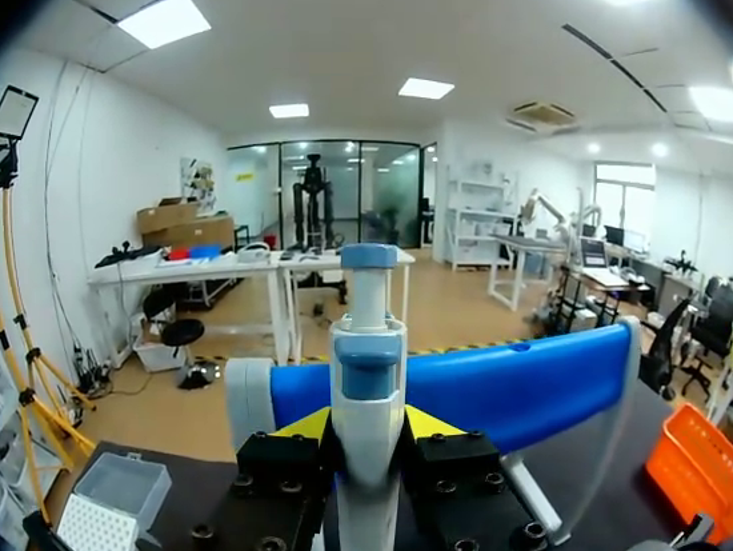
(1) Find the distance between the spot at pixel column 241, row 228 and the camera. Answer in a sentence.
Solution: The camera is separated from the spot at pixel column 241, row 228 by 12.7 ft.
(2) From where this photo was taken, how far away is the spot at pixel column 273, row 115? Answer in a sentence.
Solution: The distance between the lens and the spot at pixel column 273, row 115 is 13.2 ft.
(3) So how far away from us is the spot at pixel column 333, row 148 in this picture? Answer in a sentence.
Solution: The depth of the spot at pixel column 333, row 148 is 17.5 ft.
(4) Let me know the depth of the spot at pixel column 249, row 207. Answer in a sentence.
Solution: The spot at pixel column 249, row 207 sits 17.7 ft from the camera.
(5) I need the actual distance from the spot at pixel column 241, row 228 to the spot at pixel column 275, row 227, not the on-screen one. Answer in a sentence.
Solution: The estimated distance from the spot at pixel column 275, row 227 to the spot at pixel column 241, row 228 is 5.7 ft.
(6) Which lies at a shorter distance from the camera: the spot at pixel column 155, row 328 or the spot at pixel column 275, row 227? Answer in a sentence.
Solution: Comparing the spot at pixel column 155, row 328 and the spot at pixel column 275, row 227, the smaller distance from the camera belongs to the spot at pixel column 155, row 328.
